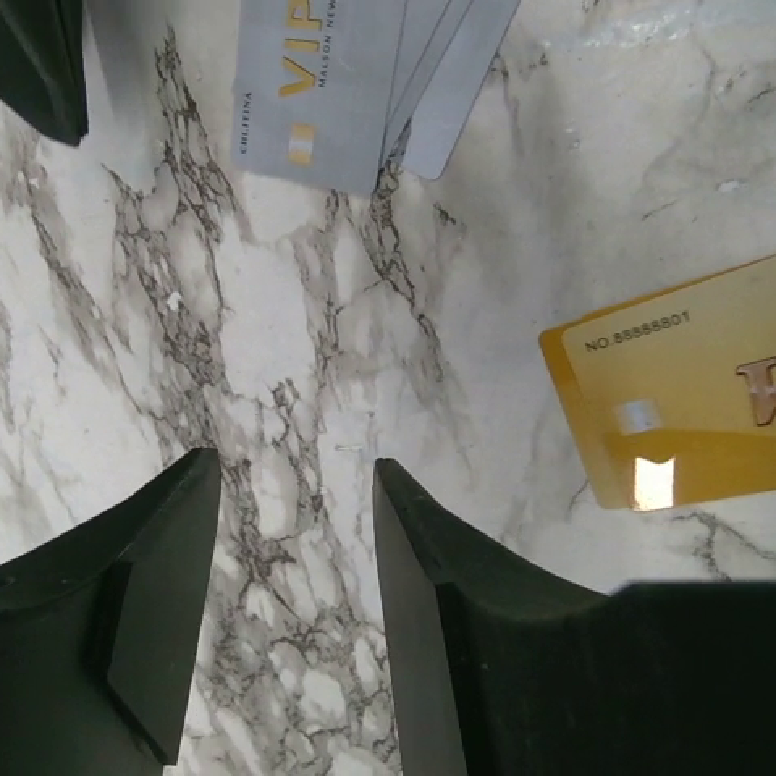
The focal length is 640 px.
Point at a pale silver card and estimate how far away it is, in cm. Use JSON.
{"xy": [440, 113], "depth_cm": 16.9}
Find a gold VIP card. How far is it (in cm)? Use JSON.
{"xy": [692, 387], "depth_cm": 15.5}
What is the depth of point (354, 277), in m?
0.199
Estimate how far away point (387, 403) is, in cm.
20.6
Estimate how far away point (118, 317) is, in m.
0.263
